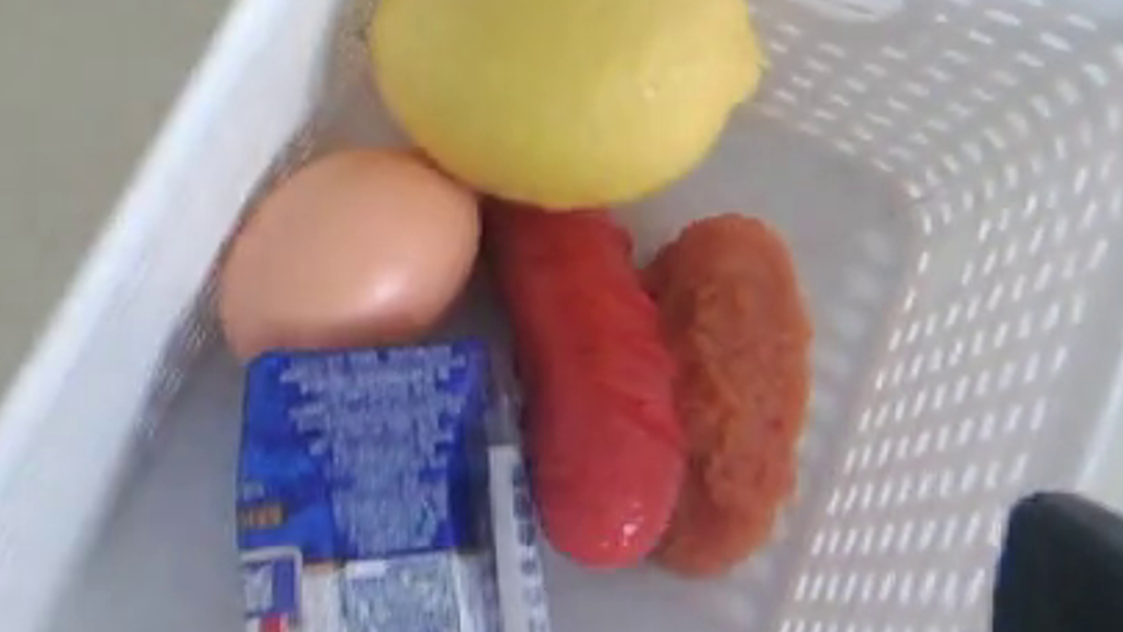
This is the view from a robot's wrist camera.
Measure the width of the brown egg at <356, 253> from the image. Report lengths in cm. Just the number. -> 5
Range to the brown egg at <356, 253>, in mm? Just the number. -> 246
